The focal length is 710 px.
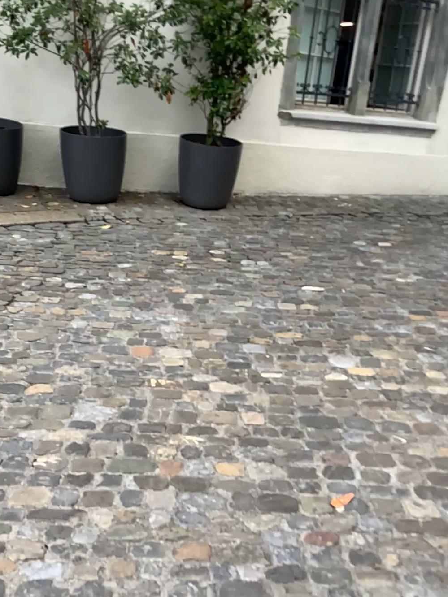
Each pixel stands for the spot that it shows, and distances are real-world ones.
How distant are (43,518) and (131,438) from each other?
1.67 feet

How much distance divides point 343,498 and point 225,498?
1.22ft

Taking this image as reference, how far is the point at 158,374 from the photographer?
2.93 m

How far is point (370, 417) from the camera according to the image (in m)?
2.72

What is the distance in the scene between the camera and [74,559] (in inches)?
72.7

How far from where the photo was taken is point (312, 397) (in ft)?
9.32

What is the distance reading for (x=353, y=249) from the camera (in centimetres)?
503

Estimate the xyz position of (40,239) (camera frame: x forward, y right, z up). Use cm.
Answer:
(473, -122, 39)

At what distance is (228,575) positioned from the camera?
1823 mm

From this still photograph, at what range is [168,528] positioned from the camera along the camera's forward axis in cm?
199

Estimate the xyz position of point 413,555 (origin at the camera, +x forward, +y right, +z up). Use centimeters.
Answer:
(196, 53, -72)

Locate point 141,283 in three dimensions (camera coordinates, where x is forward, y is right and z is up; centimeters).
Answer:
(400, -47, 8)

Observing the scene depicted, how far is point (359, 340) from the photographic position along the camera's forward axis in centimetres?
345

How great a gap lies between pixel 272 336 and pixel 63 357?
3.25 ft

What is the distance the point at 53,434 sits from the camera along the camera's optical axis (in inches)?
95.3
